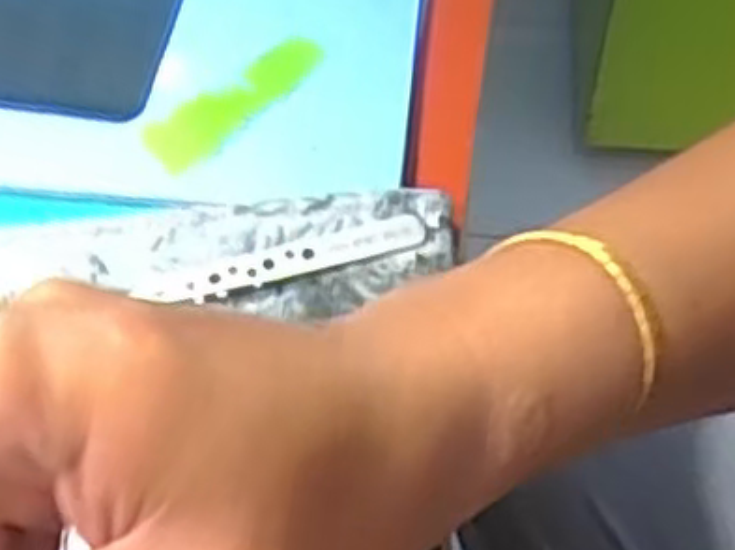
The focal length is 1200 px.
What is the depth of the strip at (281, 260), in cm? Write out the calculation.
Endpoints: (144, 299), (426, 226)
Actual size ≈ 8.5 cm
Size in pixels = √((426 - 144)² + (299 - 226)²) = 291 px
Depth = focal length × actual size / size in pixels = 1200 × 8.5 / 291 = 35.1 cm
